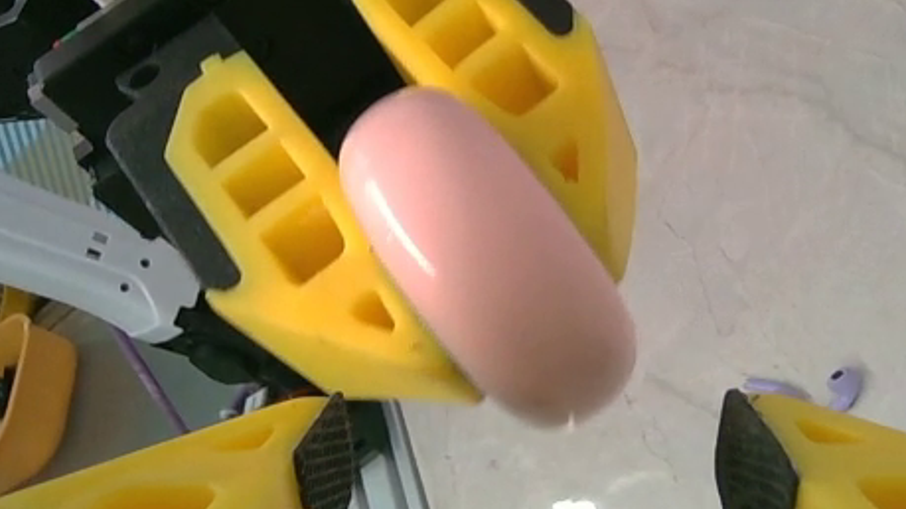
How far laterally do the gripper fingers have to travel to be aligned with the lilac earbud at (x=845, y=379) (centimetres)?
Right: 16 cm.
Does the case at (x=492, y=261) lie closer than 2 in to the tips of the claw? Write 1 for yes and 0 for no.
1
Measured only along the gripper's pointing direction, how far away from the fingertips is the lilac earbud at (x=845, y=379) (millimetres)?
228 mm.
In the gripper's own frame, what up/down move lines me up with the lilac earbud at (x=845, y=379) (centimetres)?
Down: 20 cm.
